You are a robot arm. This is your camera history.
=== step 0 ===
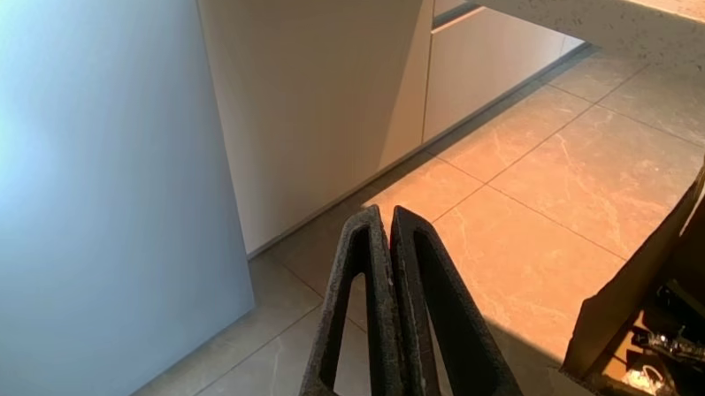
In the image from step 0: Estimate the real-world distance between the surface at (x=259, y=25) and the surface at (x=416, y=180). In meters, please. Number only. 0.727
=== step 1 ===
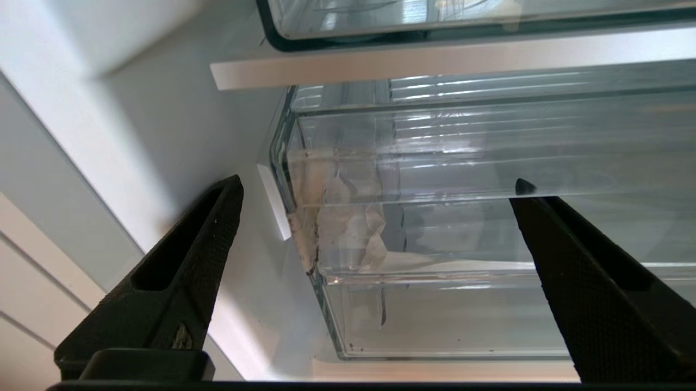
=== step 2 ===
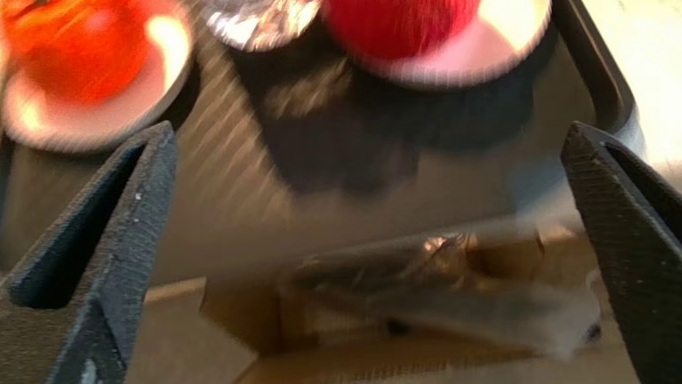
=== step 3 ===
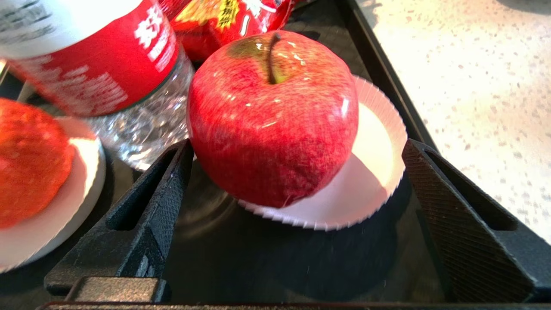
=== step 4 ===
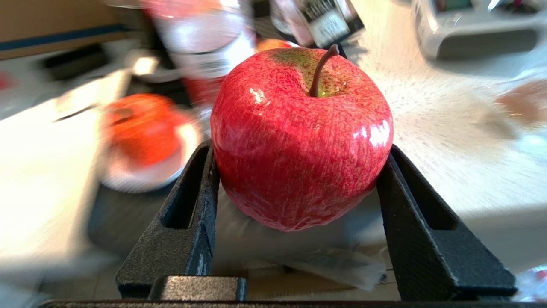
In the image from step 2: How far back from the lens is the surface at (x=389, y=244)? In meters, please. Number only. 0.241
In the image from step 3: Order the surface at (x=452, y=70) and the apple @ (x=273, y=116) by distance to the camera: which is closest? apple @ (x=273, y=116)
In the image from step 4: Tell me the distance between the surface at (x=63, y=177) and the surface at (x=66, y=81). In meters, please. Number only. 0.192
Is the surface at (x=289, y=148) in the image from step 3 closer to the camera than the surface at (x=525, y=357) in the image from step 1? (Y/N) Y.
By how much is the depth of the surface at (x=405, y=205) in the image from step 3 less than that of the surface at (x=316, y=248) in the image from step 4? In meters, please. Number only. 0.096
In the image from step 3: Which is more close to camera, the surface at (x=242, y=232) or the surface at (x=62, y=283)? surface at (x=62, y=283)
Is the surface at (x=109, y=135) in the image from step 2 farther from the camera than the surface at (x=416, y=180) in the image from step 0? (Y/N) N.
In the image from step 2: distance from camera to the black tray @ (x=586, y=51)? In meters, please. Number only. 0.263
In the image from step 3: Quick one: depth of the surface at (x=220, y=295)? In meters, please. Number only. 0.137
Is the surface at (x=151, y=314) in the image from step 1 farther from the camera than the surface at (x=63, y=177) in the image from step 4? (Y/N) N.
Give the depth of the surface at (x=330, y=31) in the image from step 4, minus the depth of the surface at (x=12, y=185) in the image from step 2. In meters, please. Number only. 0.074
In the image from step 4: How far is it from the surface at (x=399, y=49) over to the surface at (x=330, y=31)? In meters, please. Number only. 0.105
